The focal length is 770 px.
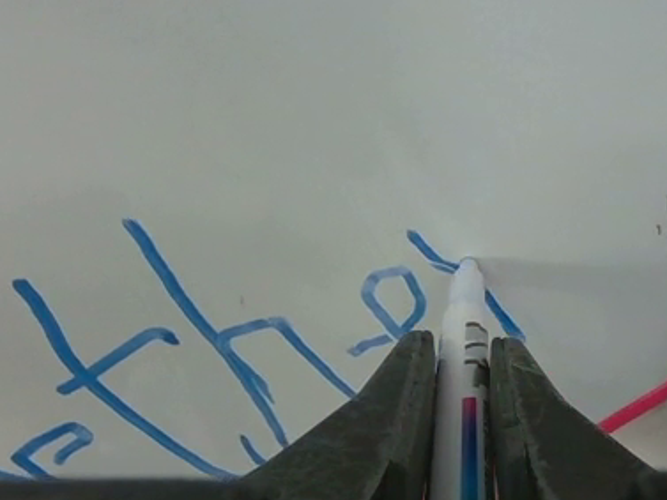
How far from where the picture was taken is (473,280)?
0.574 feet

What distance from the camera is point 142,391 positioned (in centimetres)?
19.8

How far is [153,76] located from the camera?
0.511 ft

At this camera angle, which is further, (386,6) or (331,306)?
(331,306)

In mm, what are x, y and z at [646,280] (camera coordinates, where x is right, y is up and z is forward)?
(82, -8, 190)

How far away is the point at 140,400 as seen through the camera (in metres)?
0.199

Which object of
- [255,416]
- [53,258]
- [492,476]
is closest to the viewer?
[492,476]

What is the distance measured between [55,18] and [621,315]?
0.480 ft

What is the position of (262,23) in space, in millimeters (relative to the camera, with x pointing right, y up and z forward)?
(-13, 43, 151)

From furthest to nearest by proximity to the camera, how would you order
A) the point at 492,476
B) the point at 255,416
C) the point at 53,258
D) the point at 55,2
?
the point at 255,416 > the point at 53,258 > the point at 55,2 > the point at 492,476

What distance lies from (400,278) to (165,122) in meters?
0.063

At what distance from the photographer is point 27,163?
164mm

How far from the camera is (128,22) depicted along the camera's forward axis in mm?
150

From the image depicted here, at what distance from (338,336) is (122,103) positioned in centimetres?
7.3

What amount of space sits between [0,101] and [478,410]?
107 mm

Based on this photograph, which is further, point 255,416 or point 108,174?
point 255,416

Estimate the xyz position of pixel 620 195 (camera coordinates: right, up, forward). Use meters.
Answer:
(0.069, 0.013, 0.175)

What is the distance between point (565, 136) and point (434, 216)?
1.37 inches

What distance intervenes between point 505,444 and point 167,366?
121 millimetres

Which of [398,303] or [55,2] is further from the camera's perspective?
[398,303]

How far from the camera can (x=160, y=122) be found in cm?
16.1

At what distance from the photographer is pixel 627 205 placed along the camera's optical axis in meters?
0.177

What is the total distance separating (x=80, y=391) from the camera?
0.644ft
